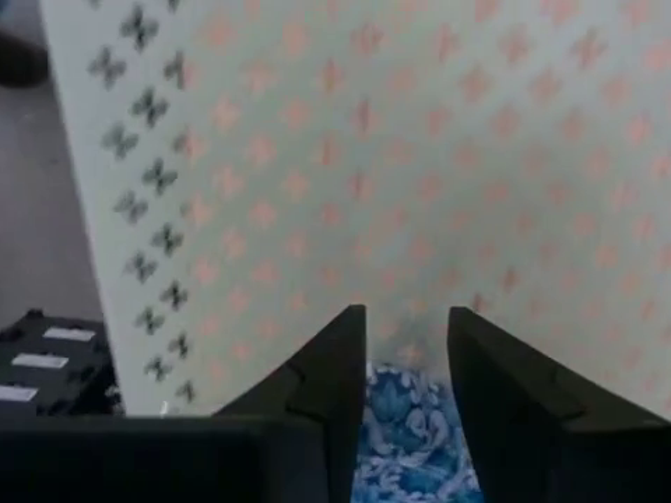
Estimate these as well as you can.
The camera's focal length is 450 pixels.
Guess how far the blue holder seen at 406,433 is from the lens. [m] 0.124 m
Distance, the blue holder seen at 406,433 to pixel 249,39, in m? 0.106 m
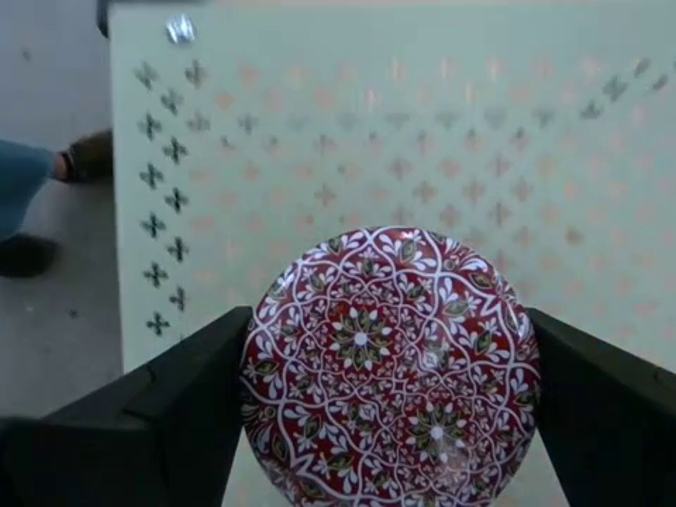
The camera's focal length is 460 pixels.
Guess how far the white floral lattice seen at 389,369 is from the lens. [m] 0.087 m
Distance, the white floral lattice seen at 389,369 to pixel 61,390, in m? 1.298 m
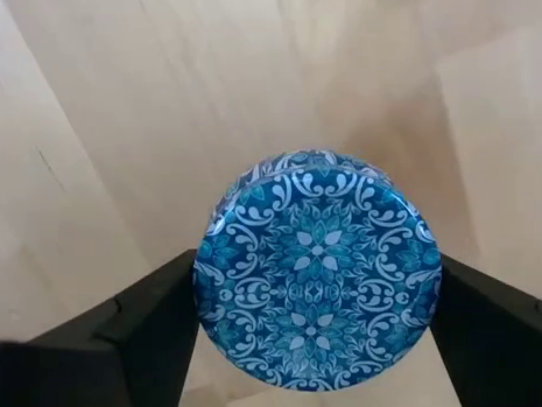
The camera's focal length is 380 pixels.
Guess how far the blue holder seen at 317,272 is from the lens. [m] 0.087 m
Distance, pixel 85,116 to the blue holder seen at 317,272, in m? 0.118 m
